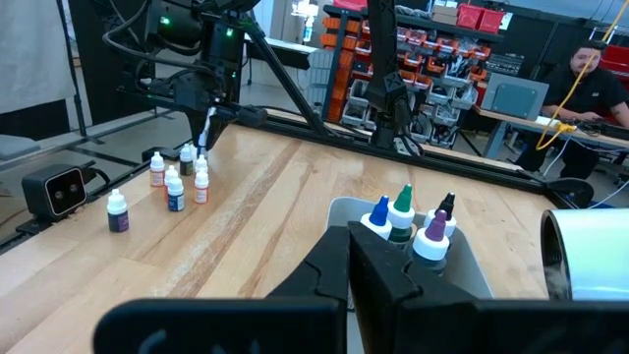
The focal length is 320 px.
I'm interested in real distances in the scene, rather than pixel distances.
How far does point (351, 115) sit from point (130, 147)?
1.645 meters

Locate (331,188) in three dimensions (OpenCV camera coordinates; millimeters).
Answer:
(26, 17, 534)

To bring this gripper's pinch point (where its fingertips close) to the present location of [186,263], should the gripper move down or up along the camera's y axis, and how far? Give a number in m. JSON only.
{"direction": "down", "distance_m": 0.069}

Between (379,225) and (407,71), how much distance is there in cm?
202.5

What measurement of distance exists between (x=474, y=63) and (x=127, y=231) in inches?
84.87

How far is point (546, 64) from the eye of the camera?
355.2 centimetres

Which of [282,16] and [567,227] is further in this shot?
[282,16]

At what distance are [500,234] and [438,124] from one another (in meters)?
1.764

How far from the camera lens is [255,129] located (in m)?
0.726

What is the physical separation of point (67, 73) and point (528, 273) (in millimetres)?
2701

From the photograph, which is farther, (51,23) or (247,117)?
(51,23)

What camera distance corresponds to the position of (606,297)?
24.2 centimetres

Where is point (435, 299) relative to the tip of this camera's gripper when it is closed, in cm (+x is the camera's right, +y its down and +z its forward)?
(1.1, 0.3, -5.2)

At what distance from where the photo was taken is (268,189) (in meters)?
0.496

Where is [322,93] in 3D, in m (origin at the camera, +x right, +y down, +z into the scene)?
(0.057, -0.688, 2.610)

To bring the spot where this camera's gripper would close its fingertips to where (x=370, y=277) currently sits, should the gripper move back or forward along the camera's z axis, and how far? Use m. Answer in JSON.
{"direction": "back", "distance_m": 0.033}

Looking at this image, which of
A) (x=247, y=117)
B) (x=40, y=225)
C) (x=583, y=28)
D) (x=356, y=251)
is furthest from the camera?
(x=583, y=28)

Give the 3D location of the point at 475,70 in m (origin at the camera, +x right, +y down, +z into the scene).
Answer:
(1.003, -0.678, 1.994)

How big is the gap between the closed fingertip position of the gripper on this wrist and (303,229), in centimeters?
31.2

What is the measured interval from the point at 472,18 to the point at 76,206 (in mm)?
2183

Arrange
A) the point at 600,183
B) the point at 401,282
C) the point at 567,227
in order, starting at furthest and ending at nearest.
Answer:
the point at 600,183 → the point at 567,227 → the point at 401,282

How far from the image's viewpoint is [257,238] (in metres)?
0.383

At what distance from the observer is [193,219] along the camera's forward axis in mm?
393

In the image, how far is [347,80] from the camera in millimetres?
2432

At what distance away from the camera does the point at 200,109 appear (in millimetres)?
446

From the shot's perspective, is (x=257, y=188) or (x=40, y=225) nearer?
(x=40, y=225)

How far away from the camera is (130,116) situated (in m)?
2.802
